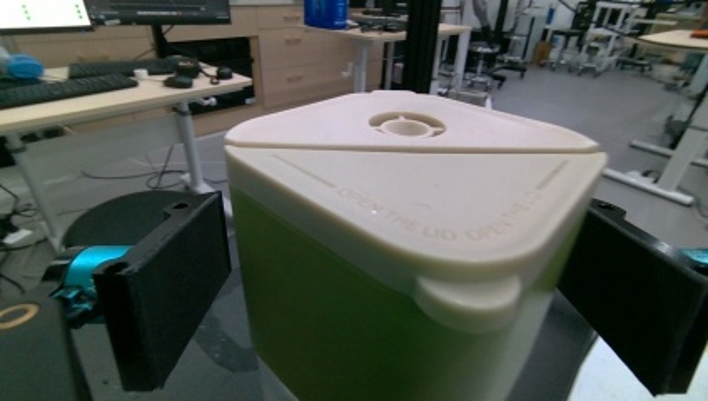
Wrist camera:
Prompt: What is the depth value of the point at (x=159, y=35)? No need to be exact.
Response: ~148 centimeters

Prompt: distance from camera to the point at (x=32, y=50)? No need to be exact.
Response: ~172 centimeters

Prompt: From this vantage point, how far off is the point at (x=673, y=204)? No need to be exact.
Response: ~195 centimeters

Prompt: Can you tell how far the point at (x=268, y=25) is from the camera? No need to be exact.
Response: ~255 centimeters

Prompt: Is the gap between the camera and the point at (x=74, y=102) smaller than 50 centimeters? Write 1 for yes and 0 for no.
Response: 0

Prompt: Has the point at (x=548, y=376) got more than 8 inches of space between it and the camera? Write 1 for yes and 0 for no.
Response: 1

